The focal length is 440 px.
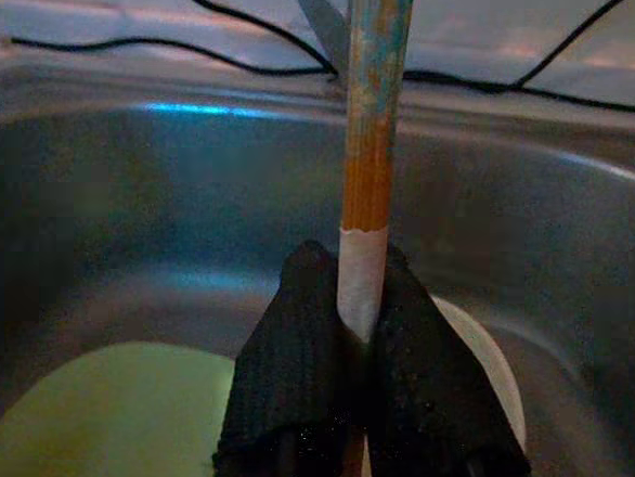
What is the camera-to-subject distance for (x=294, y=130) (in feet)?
1.055

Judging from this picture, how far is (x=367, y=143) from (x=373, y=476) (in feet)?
0.168

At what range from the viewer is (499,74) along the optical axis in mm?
374

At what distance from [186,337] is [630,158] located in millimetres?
352

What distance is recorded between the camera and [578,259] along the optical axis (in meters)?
0.321

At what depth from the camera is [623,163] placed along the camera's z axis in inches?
11.69

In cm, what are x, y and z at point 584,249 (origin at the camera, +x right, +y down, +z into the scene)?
(19.6, 0.8, 31.7)

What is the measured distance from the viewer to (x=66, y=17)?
0.368m

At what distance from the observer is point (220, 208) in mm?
350

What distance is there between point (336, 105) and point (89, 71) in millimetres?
197

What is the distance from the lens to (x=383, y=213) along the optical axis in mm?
66

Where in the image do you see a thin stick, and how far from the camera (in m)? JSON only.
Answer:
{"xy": [372, 137], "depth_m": 0.066}

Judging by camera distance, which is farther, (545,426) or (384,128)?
(545,426)

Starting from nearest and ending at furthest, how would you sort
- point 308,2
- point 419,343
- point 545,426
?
point 419,343, point 308,2, point 545,426

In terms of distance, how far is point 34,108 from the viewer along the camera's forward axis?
0.931 feet

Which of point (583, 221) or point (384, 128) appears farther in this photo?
point (583, 221)

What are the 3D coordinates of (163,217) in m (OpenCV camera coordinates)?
(-0.124, -0.017, 0.346)

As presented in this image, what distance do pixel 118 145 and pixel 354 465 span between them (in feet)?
0.993
